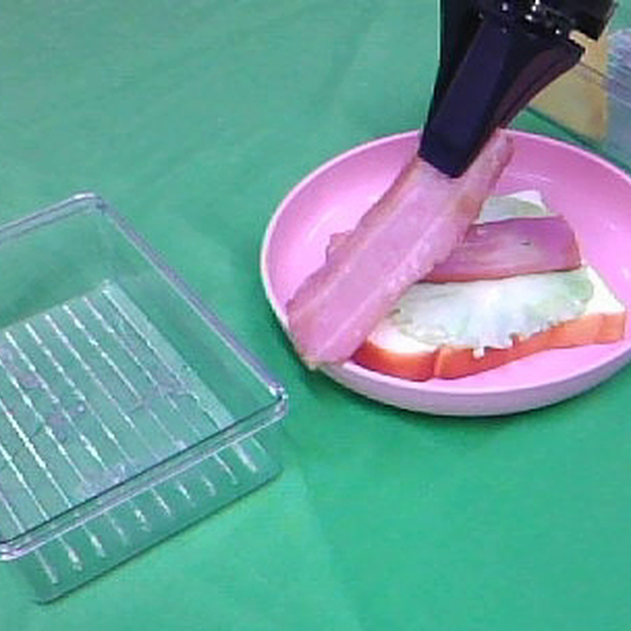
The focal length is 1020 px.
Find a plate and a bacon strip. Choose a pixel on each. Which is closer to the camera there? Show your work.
Plate: pixel (623, 227), depth ≈ 54.1 cm
Bacon strip: pixel (412, 229), depth ≈ 46.1 cm
Compare the depths: 46.1 < 54.1
Answer: bacon strip
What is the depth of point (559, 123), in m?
0.64
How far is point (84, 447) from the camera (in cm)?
47.7
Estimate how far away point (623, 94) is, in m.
0.58
